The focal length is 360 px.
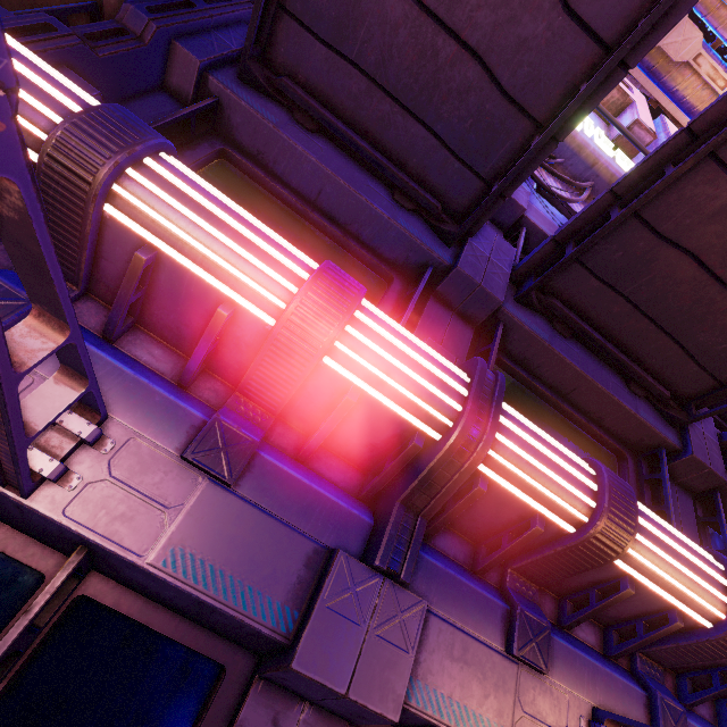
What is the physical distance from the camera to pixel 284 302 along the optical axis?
2.71 m

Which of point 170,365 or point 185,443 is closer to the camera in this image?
point 185,443

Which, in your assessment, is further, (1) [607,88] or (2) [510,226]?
(2) [510,226]

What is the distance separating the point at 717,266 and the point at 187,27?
24.4 feet

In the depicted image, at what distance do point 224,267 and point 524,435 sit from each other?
2.79 m

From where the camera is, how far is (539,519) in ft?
10.5

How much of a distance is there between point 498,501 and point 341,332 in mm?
2073

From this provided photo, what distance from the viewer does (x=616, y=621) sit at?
3828mm

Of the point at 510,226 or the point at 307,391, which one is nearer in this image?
the point at 307,391

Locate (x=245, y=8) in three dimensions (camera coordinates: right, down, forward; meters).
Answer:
(-1.68, -5.08, 5.21)

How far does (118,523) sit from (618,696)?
4666 millimetres

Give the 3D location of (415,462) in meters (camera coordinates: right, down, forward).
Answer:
(0.44, 0.85, 3.12)

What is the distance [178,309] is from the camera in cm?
288

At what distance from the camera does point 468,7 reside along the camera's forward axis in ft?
13.0

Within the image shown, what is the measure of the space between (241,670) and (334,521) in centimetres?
124

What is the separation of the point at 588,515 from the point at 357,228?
4428 mm

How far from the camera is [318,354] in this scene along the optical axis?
2717mm

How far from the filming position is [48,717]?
2320mm

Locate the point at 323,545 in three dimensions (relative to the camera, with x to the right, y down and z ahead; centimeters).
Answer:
(-32, 142, 284)

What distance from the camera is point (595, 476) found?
3.40 m

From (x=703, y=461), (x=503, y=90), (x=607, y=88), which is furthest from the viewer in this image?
(x=703, y=461)

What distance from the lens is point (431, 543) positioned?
135 inches

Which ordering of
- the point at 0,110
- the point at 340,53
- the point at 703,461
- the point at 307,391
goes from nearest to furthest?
the point at 0,110 → the point at 307,391 → the point at 340,53 → the point at 703,461
